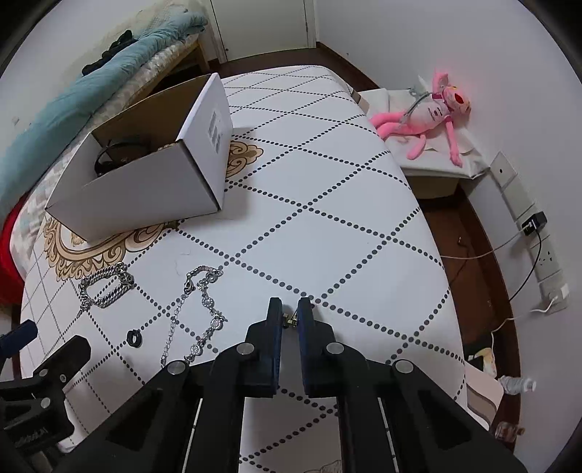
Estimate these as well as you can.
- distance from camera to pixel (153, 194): 13cm
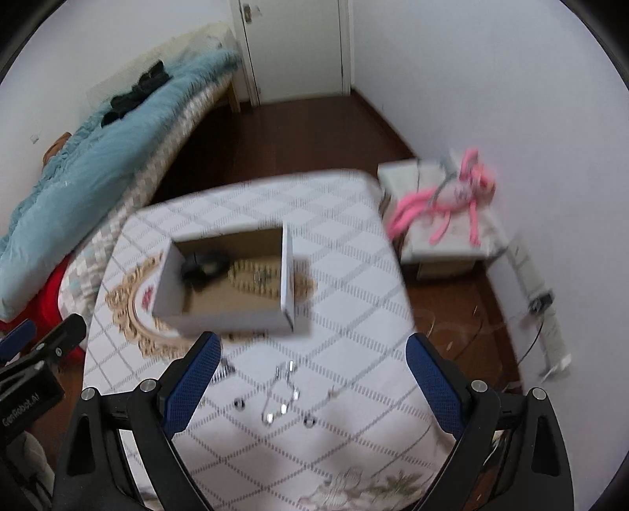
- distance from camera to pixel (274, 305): 32cm
